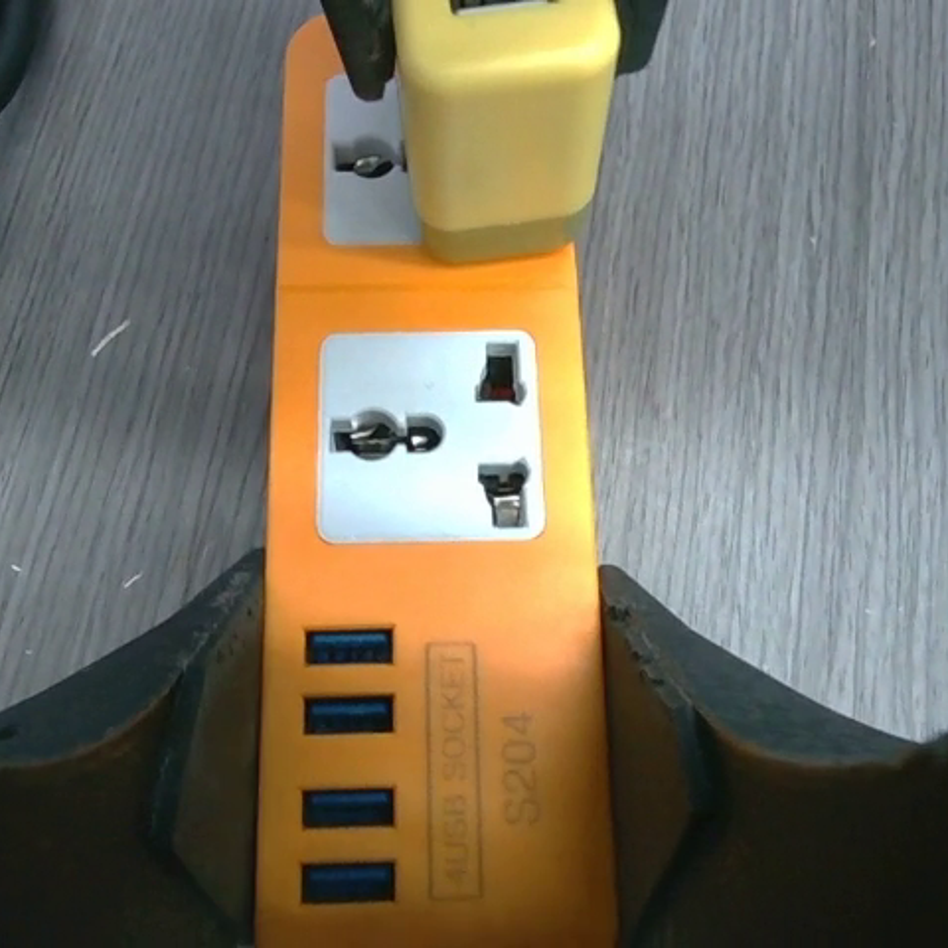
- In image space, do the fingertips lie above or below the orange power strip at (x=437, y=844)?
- Above.
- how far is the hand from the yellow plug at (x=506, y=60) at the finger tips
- 3.3 inches.
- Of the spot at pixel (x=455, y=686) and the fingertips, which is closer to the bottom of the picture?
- The spot at pixel (x=455, y=686).
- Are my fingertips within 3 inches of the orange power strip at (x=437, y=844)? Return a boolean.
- true
